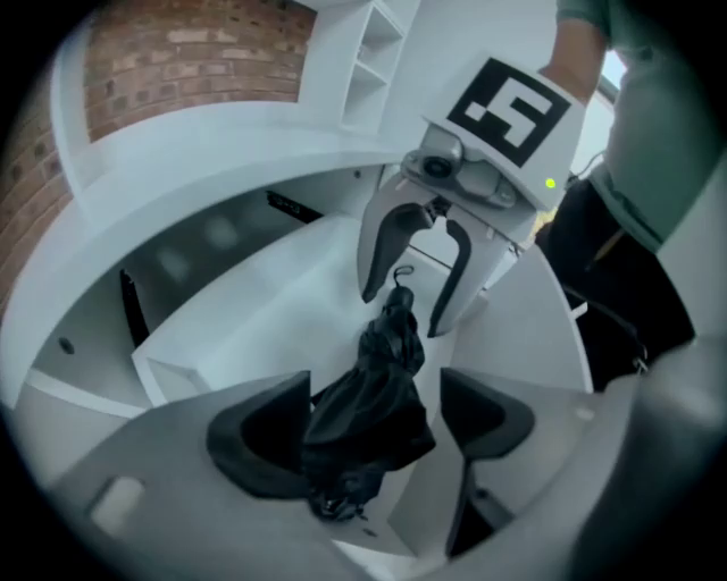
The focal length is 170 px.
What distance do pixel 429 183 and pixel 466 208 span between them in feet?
0.112

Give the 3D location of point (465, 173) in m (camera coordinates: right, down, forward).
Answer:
(0.072, -0.086, 0.103)

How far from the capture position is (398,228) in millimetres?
151

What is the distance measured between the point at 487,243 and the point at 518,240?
27mm

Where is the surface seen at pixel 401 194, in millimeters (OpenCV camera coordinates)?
(28, -78, 130)

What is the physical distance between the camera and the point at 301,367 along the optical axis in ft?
0.687

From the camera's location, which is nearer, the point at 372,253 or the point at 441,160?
the point at 441,160

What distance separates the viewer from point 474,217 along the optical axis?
0.373ft

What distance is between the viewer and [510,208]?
0.338 ft

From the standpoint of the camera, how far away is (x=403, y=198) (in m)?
0.130

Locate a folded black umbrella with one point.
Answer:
[369, 398]

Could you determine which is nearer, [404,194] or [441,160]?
[441,160]

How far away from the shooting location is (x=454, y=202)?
0.380 ft

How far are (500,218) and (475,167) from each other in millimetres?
43

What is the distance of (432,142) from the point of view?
0.094 m

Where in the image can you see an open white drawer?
(244, 323)

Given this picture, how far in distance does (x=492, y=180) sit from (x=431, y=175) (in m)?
0.047

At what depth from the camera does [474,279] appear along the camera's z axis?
0.120 metres
